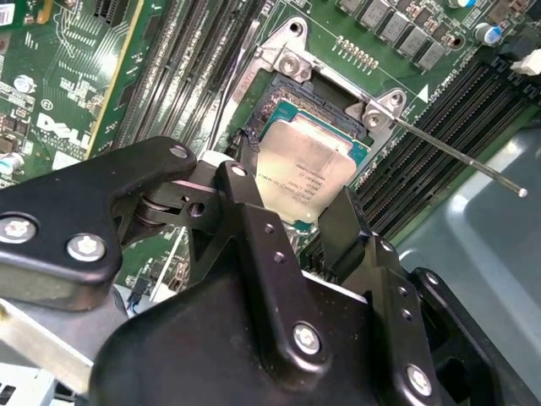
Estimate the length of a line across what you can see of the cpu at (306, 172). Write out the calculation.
Physical size ≈ 4.3 cm
Endpoints: (258, 143), (338, 191)
Size in pixels = sqrt((338 - 258)^2 + (191 - 143)^2) = 93 px
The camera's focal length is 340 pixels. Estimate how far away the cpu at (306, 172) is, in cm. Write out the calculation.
Distance from the camera = focal length * physical size / size in pixels = 340 * 4.3 / 93 = 15.7 cm
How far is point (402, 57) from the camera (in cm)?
14.5
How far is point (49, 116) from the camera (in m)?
0.160
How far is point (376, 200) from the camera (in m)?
0.183
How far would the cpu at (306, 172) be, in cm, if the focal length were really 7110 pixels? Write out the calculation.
Distance from the camera = focal length * physical size / size in pixels = 7110 * 4.3 / 93 = 328.7 cm
